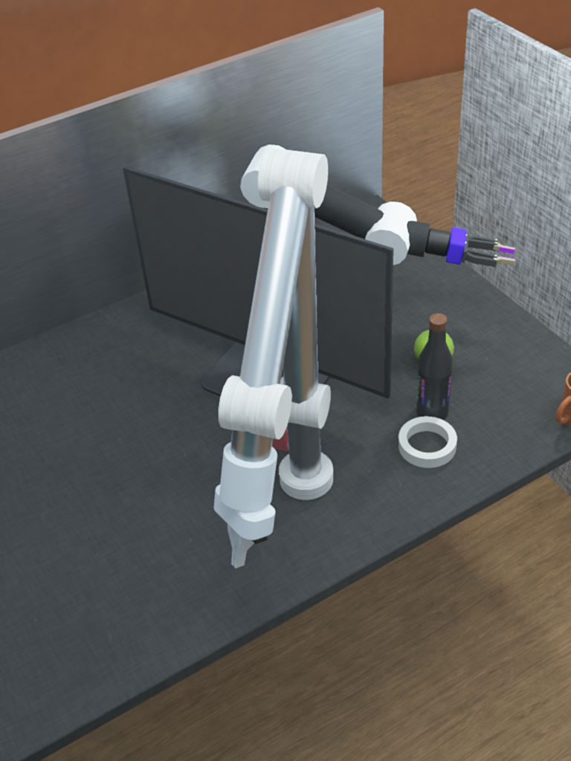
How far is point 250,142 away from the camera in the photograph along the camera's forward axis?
2.167 meters

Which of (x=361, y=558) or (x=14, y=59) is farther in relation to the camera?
(x=14, y=59)

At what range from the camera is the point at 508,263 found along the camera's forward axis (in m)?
1.919

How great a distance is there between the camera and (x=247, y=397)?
1.342 m

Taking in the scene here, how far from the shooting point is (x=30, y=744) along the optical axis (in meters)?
1.498

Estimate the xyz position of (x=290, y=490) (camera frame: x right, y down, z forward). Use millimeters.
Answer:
(8, 192, 1790)

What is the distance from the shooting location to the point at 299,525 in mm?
1760

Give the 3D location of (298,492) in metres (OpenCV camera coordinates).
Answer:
(0.023, 0.195, 1.783)

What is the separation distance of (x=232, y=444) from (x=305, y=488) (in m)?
0.412

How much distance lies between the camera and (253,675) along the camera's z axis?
2.422 metres

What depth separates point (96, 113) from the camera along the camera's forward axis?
1.931m

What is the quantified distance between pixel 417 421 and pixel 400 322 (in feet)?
1.011

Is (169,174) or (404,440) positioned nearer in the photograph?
(404,440)

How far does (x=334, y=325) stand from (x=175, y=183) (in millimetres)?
374

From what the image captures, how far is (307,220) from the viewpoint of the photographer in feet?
4.717

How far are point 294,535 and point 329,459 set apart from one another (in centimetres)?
15.9
